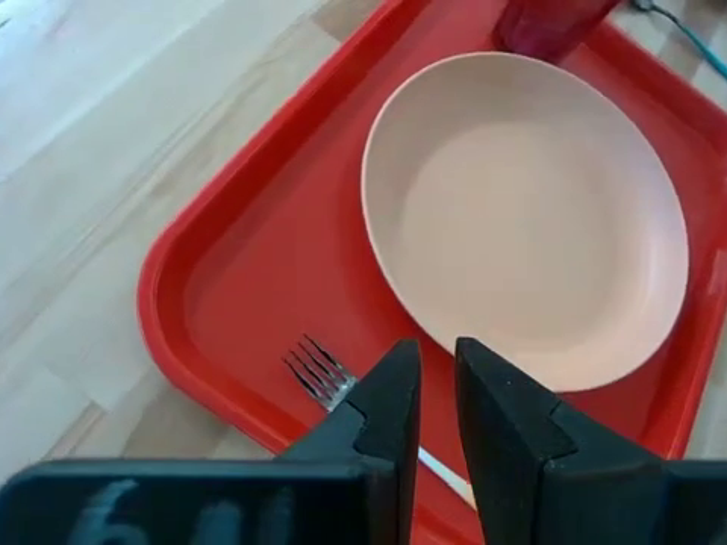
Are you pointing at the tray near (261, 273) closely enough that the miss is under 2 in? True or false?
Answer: false
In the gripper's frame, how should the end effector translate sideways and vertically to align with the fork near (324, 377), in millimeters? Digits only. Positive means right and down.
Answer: -55, 104
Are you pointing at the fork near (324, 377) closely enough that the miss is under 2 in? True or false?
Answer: false
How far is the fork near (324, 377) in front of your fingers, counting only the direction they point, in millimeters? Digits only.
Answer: 163
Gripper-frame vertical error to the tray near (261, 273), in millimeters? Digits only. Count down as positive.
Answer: 47
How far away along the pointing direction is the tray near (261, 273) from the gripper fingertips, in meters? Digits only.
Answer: 0.193
